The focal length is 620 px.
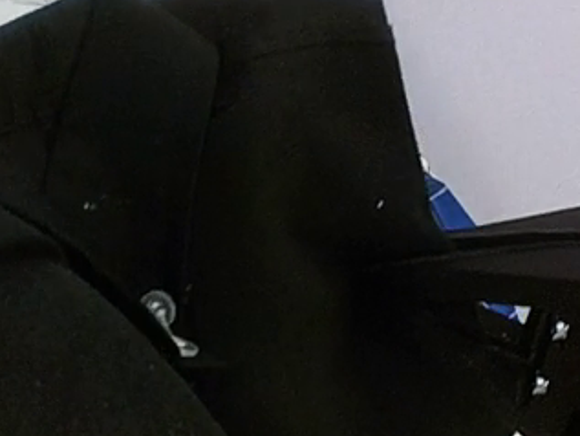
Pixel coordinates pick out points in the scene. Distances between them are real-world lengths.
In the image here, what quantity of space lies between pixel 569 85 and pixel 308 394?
0.60m

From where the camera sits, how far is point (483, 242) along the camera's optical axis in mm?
183

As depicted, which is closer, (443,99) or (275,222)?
(275,222)

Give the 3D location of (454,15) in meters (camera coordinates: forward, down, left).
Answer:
(0.733, -0.254, -0.209)

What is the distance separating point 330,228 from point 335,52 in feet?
0.18

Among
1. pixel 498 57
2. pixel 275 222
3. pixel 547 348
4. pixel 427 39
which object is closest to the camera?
pixel 547 348

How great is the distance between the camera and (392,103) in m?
0.19

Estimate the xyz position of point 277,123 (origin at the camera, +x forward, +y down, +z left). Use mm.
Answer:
(179, -28, 4)

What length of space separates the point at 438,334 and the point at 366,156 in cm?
6.0

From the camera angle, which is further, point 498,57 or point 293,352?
point 498,57

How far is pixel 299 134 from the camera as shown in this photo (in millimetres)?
180

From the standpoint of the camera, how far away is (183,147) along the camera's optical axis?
7.08 inches

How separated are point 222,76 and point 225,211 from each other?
4.1 centimetres

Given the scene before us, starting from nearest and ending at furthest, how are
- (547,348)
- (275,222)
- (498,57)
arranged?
(547,348), (275,222), (498,57)

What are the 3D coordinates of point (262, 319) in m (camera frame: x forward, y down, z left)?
(0.184, 0.031, 0.008)

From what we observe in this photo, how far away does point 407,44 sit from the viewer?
0.79 metres

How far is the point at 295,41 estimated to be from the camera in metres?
0.18

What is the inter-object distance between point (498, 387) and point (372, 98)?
9.7 centimetres

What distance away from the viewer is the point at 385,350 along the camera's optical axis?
0.20 m

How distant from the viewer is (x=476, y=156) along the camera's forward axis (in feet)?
2.45

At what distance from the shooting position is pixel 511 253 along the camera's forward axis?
174 mm

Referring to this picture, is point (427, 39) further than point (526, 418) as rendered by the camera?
Yes

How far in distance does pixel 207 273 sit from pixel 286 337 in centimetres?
3.1
